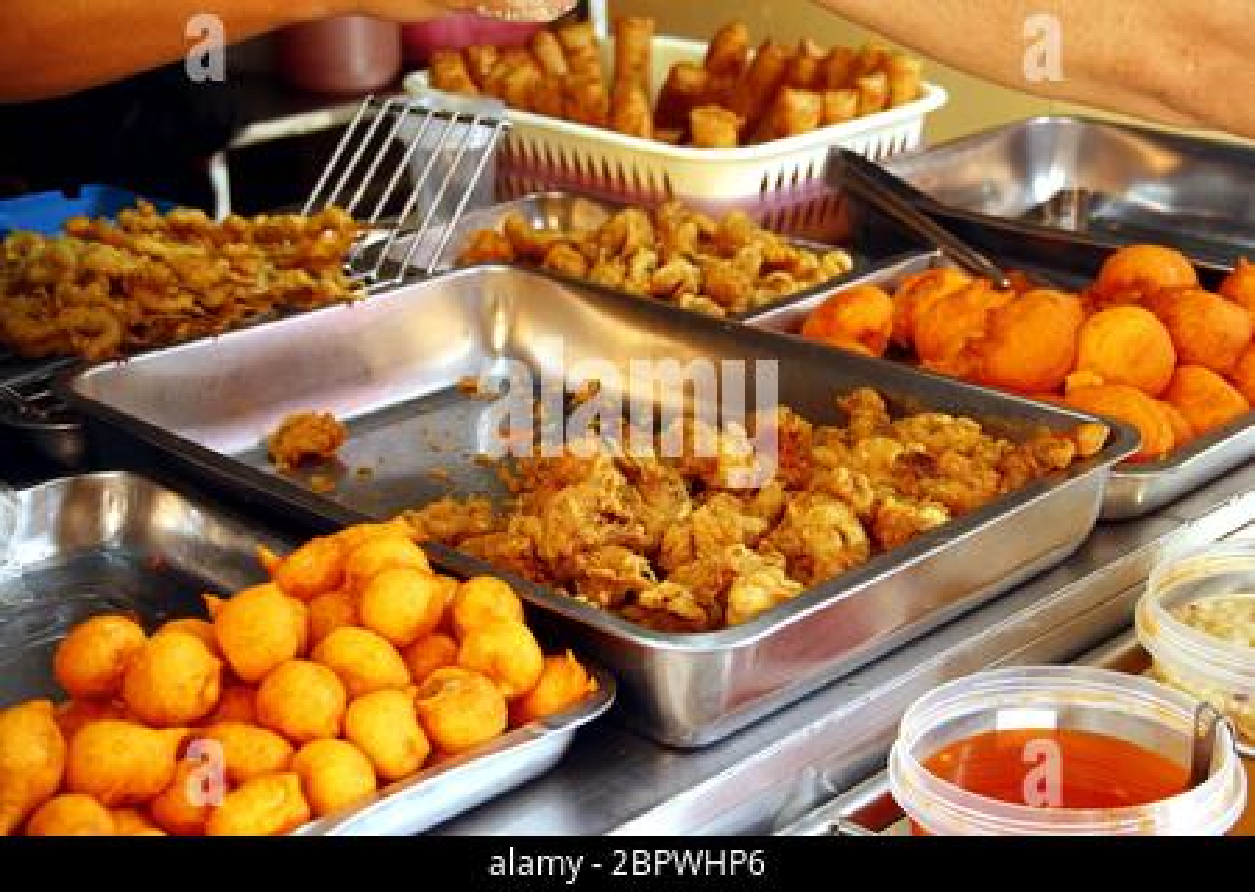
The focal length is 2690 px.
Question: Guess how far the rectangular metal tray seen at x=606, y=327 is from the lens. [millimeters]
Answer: Depth: 1395 millimeters.

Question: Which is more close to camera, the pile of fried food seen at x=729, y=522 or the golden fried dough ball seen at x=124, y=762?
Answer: Looks like the golden fried dough ball.

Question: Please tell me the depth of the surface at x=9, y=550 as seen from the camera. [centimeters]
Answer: Somewhere near 116.6 centimeters.

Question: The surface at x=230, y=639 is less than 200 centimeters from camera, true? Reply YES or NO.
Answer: YES

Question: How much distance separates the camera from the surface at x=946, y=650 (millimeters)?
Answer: Approximately 1066 millimeters.

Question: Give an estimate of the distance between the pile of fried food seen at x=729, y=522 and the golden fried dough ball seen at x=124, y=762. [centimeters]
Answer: roughly 28.8 centimeters

